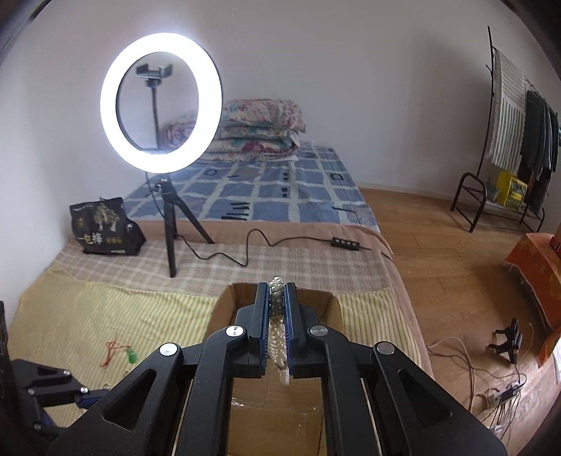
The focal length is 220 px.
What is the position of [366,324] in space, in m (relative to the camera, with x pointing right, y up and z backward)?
(0.150, -0.152, -0.313)

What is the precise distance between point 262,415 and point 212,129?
405 mm

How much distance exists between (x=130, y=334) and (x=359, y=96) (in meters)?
1.662

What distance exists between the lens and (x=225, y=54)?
1.083 m

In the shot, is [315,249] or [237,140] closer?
[315,249]

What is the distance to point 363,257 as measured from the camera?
17.83 inches

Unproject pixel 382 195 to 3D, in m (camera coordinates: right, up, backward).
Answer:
(0.811, 0.290, -1.493)

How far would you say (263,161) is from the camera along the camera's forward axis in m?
1.068

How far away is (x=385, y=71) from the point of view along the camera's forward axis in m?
1.035

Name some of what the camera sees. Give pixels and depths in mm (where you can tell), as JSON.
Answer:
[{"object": "tripod", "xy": [169, 215], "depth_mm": 397}, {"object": "clothes rack", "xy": [489, 105]}, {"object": "black printed bag", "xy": [104, 227], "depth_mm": 421}, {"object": "pearl necklace", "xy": [278, 336]}, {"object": "box", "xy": [242, 298], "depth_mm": 336}]

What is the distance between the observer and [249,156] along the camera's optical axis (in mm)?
1066

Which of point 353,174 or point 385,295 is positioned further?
point 353,174

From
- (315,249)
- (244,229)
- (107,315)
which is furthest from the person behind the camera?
(244,229)

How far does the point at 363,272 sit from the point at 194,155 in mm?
391

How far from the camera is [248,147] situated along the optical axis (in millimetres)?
1040

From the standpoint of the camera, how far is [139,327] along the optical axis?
0.985 ft

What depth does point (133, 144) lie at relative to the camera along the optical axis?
320mm

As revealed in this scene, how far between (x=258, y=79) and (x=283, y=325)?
154.3cm
